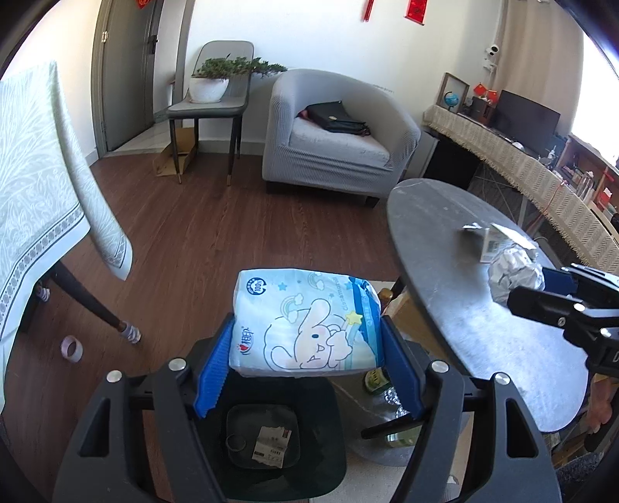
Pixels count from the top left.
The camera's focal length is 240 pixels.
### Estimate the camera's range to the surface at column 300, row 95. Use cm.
~109.4 cm.

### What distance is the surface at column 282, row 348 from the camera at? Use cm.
~10.1 cm.

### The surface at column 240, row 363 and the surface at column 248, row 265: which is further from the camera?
The surface at column 248, row 265.

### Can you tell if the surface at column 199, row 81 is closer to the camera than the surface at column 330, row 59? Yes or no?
Yes.

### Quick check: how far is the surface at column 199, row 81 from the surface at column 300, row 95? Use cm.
~55.6 cm.

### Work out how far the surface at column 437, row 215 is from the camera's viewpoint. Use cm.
~29.4 cm.

